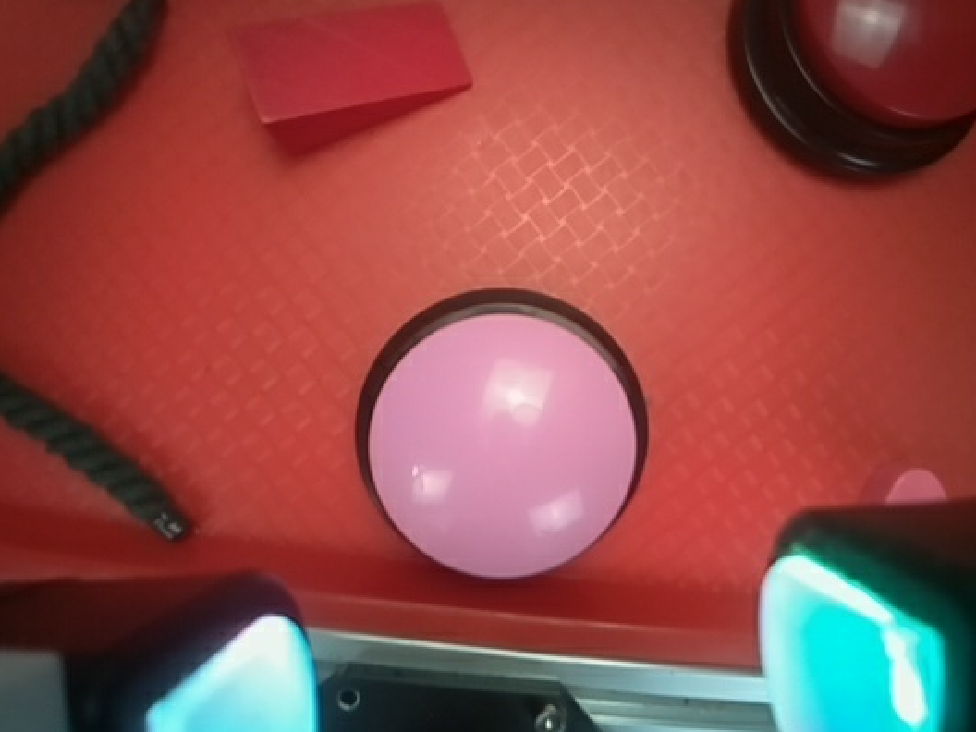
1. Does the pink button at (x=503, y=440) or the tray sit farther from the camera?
the tray
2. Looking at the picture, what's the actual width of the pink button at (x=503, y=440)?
0.075 meters
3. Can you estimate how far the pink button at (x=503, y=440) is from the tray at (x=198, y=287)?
0.112 meters
